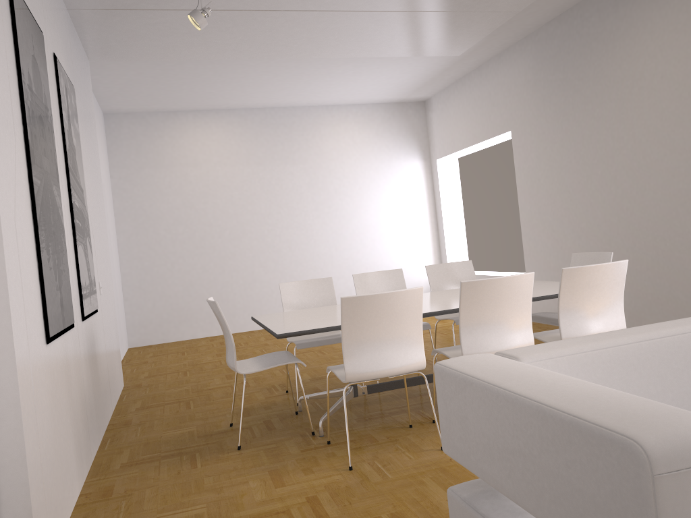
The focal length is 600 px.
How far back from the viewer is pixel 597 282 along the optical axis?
3596 millimetres

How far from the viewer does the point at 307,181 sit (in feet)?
31.8

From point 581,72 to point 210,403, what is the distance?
5067mm

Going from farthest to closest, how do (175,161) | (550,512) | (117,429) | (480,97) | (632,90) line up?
(175,161), (480,97), (632,90), (117,429), (550,512)

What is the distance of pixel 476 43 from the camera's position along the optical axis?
6832 millimetres

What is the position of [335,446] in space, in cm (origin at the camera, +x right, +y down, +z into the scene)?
(-6, 120, 358)

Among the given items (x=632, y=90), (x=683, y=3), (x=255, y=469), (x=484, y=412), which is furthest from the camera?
(x=632, y=90)

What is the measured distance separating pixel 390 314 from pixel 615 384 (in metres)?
1.68

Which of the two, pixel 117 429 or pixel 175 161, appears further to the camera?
pixel 175 161

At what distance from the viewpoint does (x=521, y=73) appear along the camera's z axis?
750 centimetres

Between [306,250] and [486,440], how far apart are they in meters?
8.32

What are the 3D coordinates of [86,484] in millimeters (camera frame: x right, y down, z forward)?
(-1472, 1351, 3393)

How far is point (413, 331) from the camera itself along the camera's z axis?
10.9 feet

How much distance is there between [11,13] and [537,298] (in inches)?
133

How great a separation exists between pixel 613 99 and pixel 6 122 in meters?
5.50

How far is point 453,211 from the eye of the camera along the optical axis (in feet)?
33.3

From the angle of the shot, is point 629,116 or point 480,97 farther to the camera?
point 480,97

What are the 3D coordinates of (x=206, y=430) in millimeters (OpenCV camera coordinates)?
(-979, 1295, 4205)

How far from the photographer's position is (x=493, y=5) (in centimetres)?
571

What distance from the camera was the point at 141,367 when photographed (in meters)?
7.11

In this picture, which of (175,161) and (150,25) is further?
(175,161)

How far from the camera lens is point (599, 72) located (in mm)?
6179

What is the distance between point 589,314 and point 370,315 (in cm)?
141
